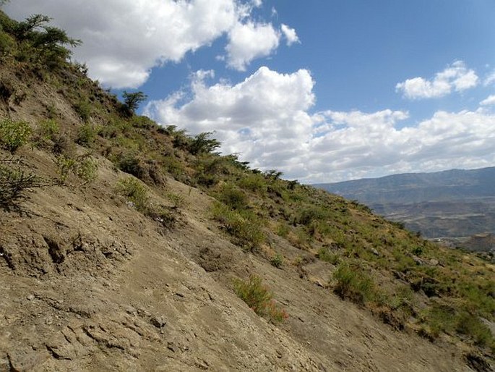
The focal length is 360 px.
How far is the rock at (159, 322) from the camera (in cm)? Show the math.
Endpoints: (150, 321), (166, 321)
Real size ≈ 24.6 cm
Apparent size = 166 - 150 = 16 px
Depth = focal length × real size / apparent size = 360 × 24.6 / 16 = 553.5 cm
